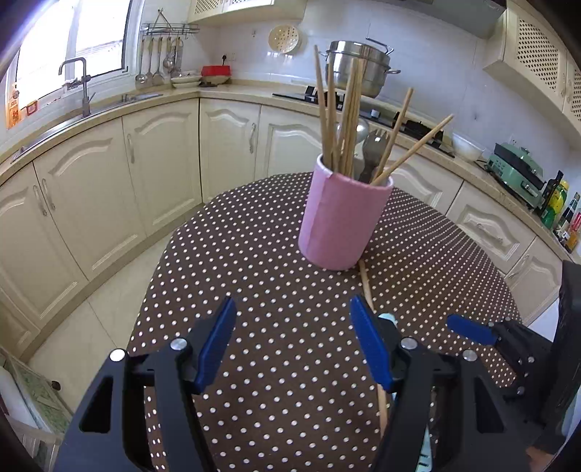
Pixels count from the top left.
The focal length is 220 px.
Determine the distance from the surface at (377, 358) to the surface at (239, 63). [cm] about 182.9cm
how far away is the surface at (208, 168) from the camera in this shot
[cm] about 115.0cm
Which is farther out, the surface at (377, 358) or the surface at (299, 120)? the surface at (299, 120)
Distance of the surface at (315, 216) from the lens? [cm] about 22.1cm
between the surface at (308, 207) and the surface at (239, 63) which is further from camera the surface at (239, 63)
